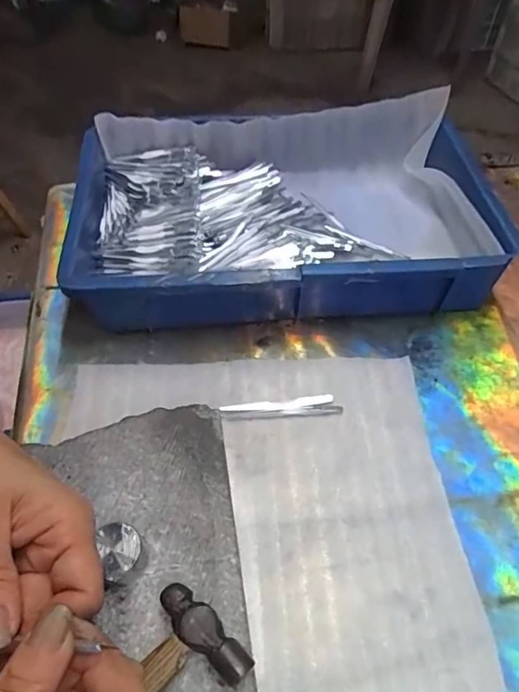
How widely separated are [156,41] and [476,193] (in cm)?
251.5

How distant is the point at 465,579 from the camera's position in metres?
0.320

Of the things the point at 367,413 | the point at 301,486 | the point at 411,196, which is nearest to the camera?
the point at 301,486

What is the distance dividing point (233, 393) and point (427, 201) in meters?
0.367

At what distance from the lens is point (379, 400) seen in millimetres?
426

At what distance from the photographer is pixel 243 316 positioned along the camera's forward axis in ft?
1.641

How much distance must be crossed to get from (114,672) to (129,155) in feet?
1.892

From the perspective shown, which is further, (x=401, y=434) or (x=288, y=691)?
(x=401, y=434)

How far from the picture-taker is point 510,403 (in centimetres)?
43.3

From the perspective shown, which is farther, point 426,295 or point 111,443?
point 426,295

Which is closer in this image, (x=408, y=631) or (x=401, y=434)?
(x=408, y=631)

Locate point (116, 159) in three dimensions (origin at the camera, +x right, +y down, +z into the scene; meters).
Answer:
(-0.169, -0.212, 0.610)

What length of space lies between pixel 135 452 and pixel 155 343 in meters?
0.168

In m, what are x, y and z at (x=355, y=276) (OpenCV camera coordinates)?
(0.089, -0.057, 0.441)

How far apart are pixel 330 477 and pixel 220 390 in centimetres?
13.1

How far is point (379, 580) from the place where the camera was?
320 millimetres

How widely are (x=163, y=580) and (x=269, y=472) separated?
0.443 feet

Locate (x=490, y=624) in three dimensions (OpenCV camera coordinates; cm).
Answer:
(16.6, 20.0, 30.1)

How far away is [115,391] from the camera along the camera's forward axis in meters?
0.443

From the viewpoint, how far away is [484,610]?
0.307 metres

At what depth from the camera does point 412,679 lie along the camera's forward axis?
0.906 feet

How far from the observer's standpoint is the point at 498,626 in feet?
0.985

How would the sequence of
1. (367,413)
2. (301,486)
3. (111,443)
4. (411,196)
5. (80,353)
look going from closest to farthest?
(111,443) → (301,486) → (367,413) → (80,353) → (411,196)
